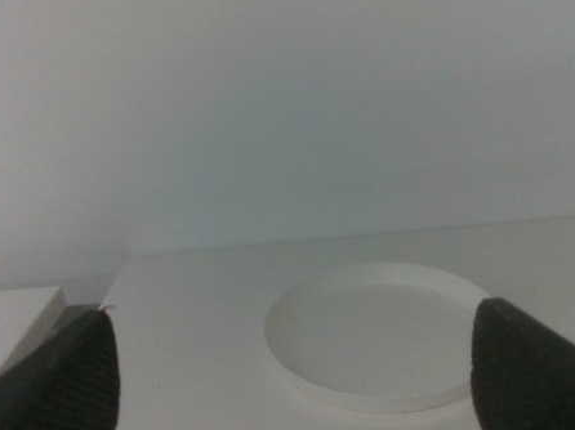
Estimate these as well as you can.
[INFO] required lateral move for the white bowl near (373, 350): right
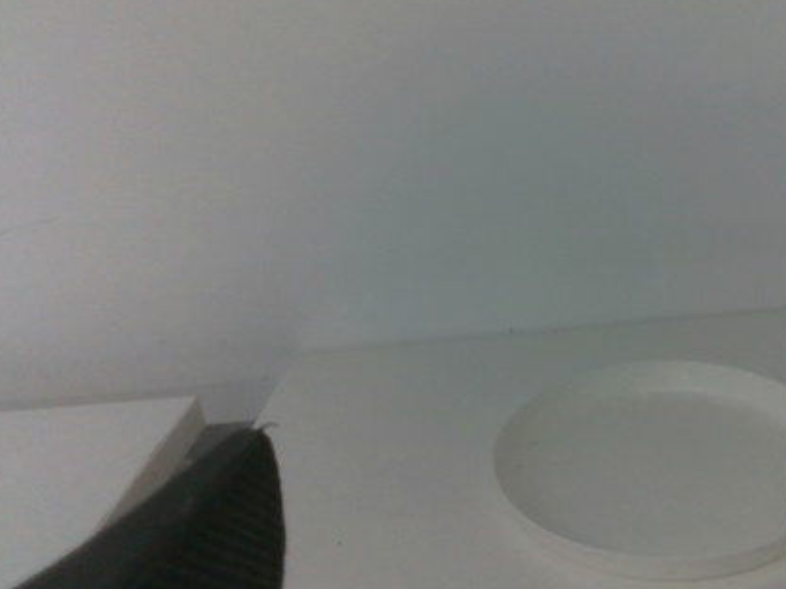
[INFO] required lateral move for the white bowl near (651, 469): right
